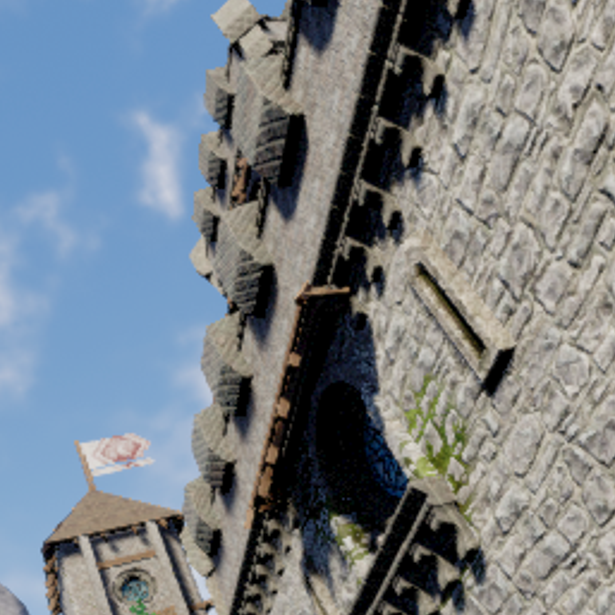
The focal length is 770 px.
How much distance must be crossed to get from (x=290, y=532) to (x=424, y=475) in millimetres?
6776

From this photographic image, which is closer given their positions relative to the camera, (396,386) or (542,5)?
(542,5)

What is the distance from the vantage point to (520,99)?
9.67 m

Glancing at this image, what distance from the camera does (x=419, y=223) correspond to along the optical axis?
38.5ft

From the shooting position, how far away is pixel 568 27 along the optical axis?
29.4ft

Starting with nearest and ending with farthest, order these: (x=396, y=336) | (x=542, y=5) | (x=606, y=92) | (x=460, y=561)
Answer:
(x=606, y=92)
(x=542, y=5)
(x=460, y=561)
(x=396, y=336)

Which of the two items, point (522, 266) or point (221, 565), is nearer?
point (522, 266)

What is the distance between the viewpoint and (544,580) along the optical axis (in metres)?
9.57

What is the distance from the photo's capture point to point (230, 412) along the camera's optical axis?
1817 cm

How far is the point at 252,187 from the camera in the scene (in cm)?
3163

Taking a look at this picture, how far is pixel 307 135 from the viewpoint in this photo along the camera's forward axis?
13909 mm

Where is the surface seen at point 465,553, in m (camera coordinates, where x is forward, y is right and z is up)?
(10.72, 2.34, -3.65)

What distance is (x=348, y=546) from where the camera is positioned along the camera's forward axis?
1439 centimetres

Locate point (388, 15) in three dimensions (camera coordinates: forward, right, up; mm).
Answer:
(11462, 1135, 3752)

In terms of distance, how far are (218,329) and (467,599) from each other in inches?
371

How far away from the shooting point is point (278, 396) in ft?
46.3

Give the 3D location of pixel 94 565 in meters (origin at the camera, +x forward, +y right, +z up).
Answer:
(35.43, -10.24, -12.48)

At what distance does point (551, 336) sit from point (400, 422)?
154 inches

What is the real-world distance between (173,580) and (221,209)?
1736 centimetres

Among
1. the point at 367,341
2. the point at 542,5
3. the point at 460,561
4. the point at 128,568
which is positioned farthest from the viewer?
the point at 128,568

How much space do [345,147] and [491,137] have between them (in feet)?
9.89

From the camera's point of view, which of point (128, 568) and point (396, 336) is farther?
point (128, 568)

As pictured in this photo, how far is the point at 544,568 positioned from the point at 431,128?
20.4 ft
